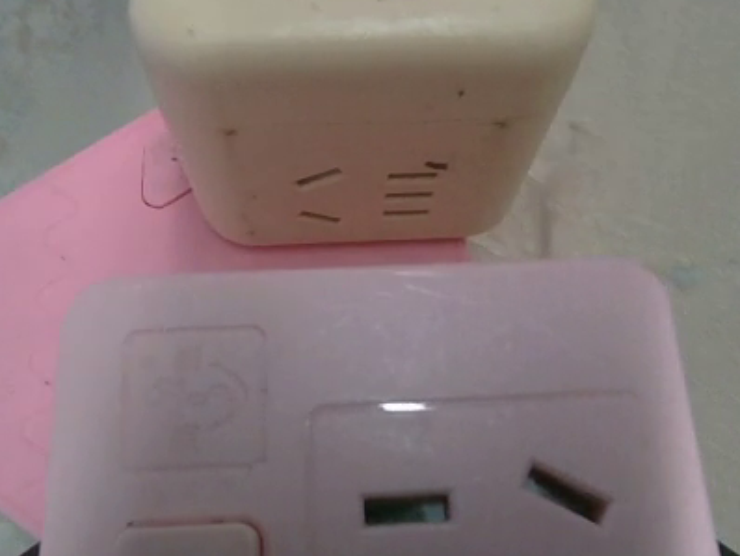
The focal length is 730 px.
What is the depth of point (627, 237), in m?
0.171
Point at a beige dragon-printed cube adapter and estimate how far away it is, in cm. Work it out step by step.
Position in the image: (361, 13)
Edges: (136, 41), (586, 41)
Size in pixels = 586 − 136 = 450 px
Physical size ≈ 5.2 cm
Distance from the camera = focal length × physical size ÷ size in pixels = 730 × 5.2 ÷ 450 = 8.4 cm
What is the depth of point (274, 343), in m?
0.067
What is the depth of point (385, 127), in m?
0.094
